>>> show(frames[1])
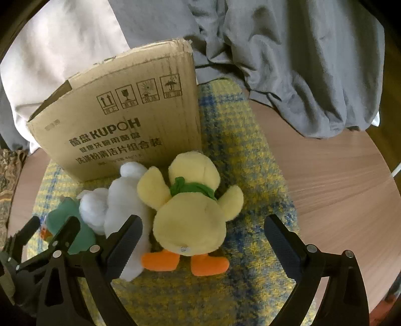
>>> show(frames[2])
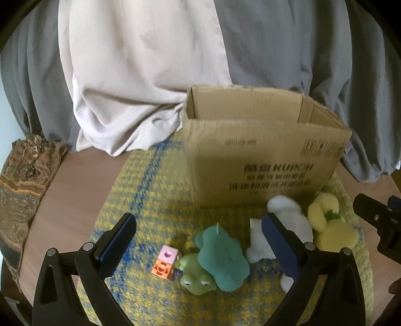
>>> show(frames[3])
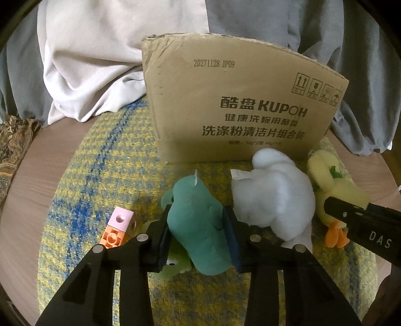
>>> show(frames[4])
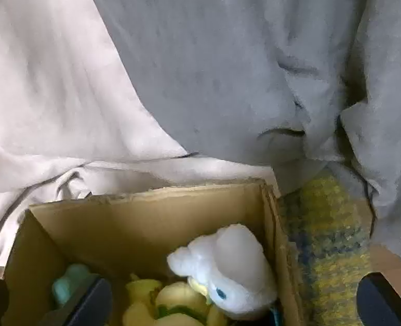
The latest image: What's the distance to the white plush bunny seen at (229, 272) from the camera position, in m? 0.214
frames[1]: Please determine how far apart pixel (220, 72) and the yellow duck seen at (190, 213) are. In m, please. 0.402
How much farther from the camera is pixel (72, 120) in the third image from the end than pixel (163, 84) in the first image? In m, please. 0.311
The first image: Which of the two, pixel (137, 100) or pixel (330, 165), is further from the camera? pixel (330, 165)
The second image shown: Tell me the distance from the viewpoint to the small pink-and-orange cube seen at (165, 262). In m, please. 0.151
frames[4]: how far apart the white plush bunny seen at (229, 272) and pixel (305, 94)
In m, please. 0.191
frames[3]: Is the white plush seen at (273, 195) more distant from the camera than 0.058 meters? Yes
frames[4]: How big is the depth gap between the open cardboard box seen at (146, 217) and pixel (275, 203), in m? 0.051
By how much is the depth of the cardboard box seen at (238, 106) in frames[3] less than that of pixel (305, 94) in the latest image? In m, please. 0.170
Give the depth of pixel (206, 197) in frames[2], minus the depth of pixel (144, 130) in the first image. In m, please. 0.064
